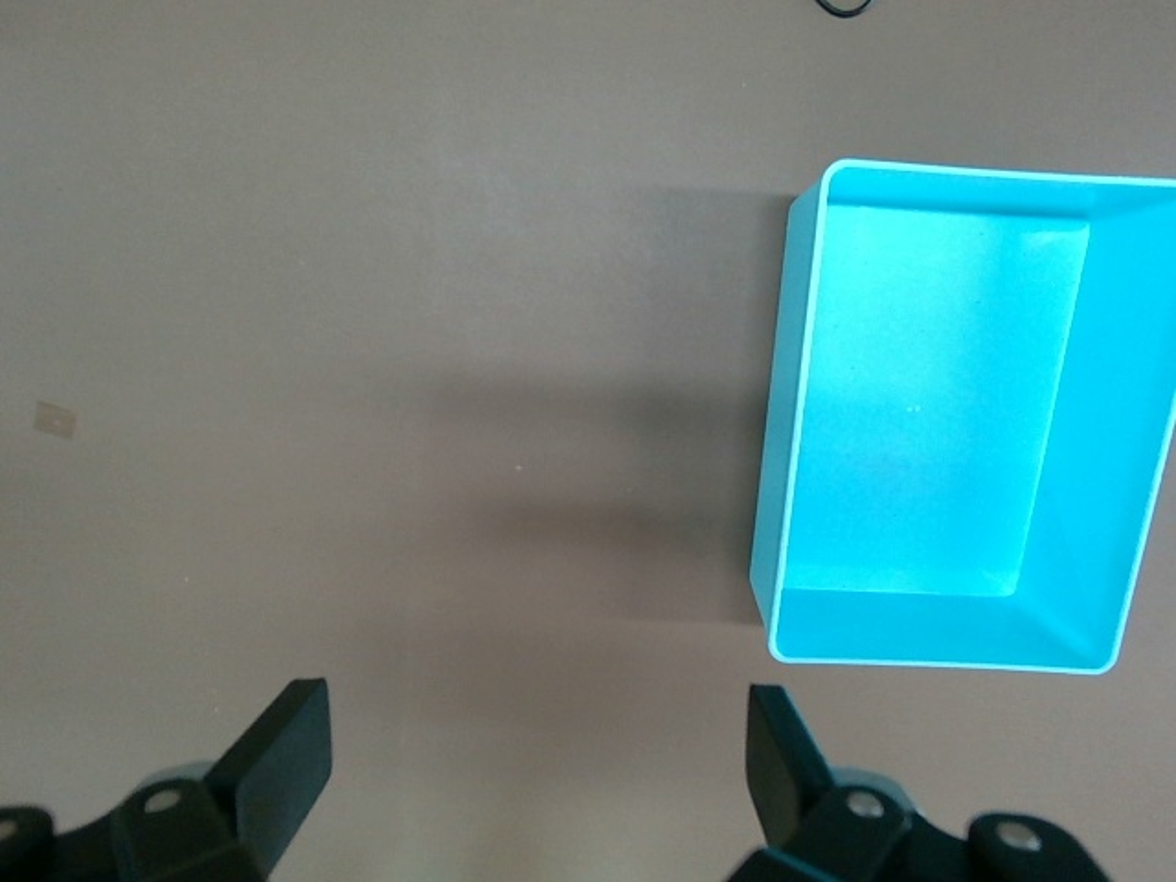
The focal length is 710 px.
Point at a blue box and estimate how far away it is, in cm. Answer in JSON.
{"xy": [974, 366], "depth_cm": 53.5}
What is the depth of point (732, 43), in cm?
48.7
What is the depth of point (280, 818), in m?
0.126
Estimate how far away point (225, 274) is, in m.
0.516
